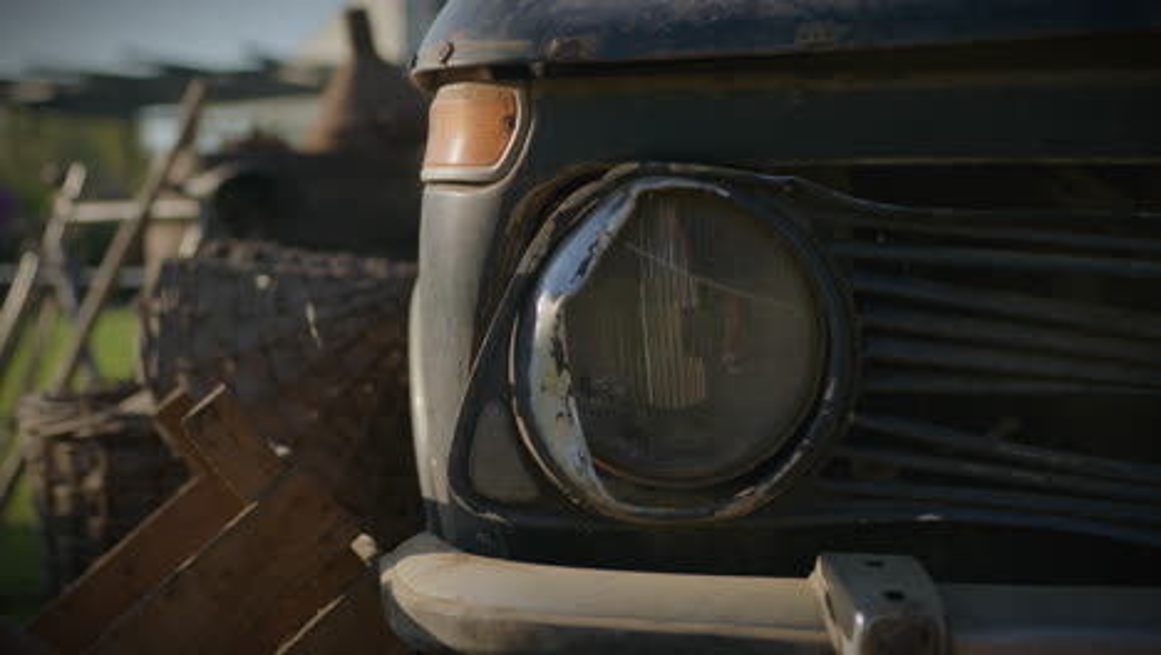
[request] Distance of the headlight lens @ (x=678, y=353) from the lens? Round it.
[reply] 0.99 metres
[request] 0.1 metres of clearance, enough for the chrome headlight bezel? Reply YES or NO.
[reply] NO
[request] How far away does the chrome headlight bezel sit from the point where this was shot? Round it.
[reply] 0.98 metres
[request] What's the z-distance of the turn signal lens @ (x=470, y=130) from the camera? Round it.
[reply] 1.04 metres
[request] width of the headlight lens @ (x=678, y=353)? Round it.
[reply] 0.20 metres
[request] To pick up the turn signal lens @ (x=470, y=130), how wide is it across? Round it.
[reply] 0.08 metres
